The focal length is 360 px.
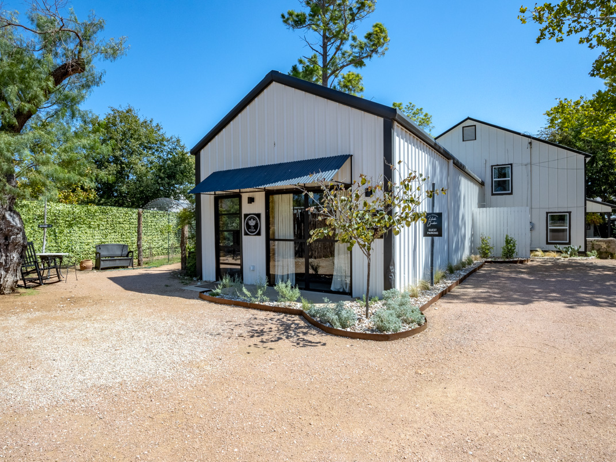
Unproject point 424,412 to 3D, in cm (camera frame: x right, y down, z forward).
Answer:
(100, 156, 309)

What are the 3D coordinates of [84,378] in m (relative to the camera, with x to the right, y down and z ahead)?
(-2.35, 1.55, 3.78)

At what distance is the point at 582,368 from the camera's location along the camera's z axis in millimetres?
3920

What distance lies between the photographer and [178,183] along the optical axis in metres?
23.7

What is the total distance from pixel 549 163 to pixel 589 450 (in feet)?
55.0

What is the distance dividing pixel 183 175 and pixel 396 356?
22078 millimetres

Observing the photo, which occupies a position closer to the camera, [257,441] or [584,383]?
[257,441]

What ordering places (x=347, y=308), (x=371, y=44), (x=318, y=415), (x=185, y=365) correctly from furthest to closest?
(x=371, y=44) → (x=347, y=308) → (x=185, y=365) → (x=318, y=415)

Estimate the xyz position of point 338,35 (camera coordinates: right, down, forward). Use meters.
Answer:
(1.49, -9.45, 17.36)

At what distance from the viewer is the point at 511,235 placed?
14.2m

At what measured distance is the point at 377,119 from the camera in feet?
23.0

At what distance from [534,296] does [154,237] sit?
14209 millimetres

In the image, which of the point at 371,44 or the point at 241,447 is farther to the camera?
the point at 371,44

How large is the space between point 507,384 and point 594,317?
358 centimetres

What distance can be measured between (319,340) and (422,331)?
1.57m

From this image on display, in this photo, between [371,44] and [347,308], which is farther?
[371,44]

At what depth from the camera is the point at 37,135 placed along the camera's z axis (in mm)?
7339

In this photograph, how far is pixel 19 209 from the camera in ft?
34.9

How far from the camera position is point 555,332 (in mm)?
5199

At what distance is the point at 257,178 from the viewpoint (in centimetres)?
802

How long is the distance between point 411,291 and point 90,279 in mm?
8924

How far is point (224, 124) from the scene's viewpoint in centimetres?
952

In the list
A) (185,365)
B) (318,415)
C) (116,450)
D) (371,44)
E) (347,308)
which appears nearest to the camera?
(116,450)
